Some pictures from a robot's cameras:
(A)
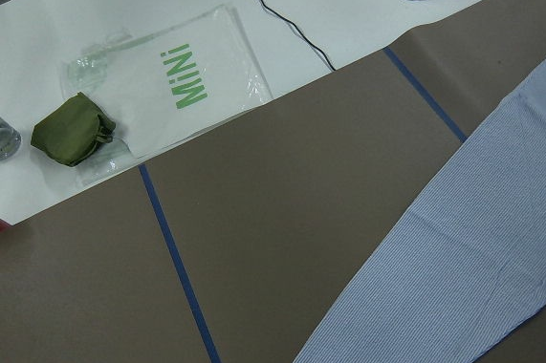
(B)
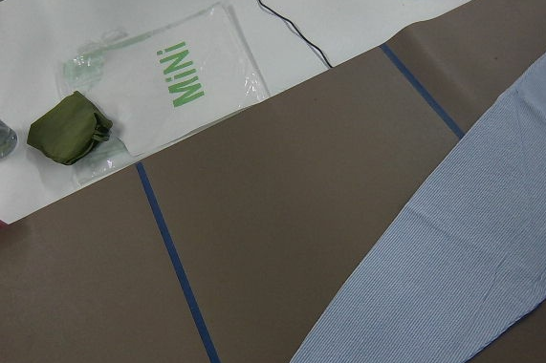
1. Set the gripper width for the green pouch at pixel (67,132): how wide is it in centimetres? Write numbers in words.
Twelve centimetres
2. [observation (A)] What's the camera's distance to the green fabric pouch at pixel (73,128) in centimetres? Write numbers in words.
Seventy-six centimetres
